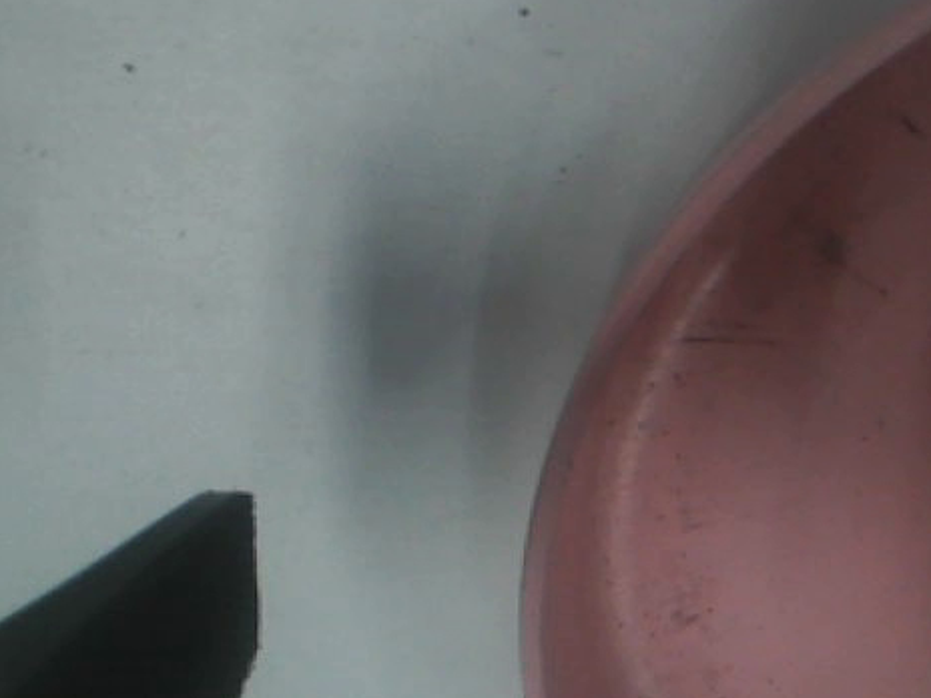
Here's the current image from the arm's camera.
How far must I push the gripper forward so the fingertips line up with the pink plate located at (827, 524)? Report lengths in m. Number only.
0.039
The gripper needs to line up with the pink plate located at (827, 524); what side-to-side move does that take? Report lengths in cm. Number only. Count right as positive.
+3.7
